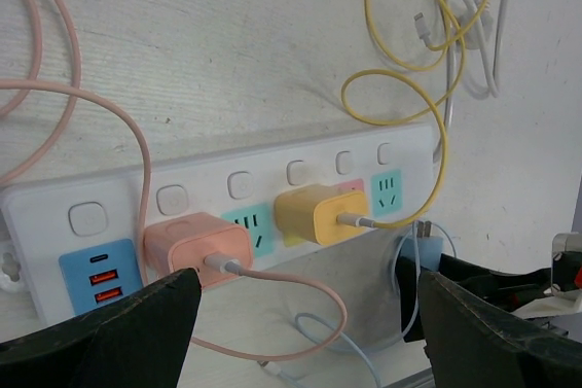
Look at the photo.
1. Suppose each object is pasted where the other one was. Is the white power strip now to the right or left of the yellow plug?
A) right
B) left
A
2. Suppose the picture is spun 180°: on which side of the yellow plug does the white power strip land, right or left?
A) left
B) right
B
